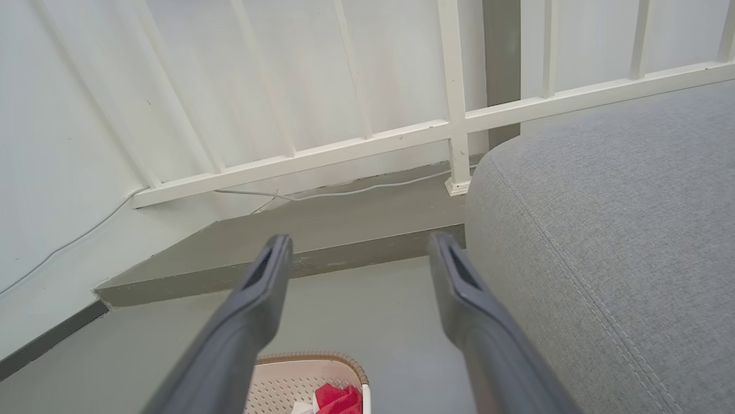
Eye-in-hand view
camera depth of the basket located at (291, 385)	49.0 cm
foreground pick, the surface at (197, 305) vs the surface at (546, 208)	The surface at (546, 208)
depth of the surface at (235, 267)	81.5 cm
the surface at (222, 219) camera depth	104.0 cm
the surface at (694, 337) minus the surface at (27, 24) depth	-45.3 cm
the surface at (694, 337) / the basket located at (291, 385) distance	45.9 cm
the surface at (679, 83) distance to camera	71.8 cm
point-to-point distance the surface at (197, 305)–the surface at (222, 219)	30.0 cm
